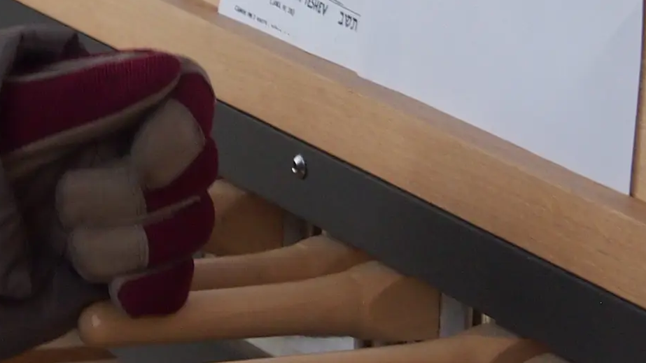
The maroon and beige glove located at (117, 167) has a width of 4.1 inches.
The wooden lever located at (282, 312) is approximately 0.8 inches in width.
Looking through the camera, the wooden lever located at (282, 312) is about 36.2 inches away.
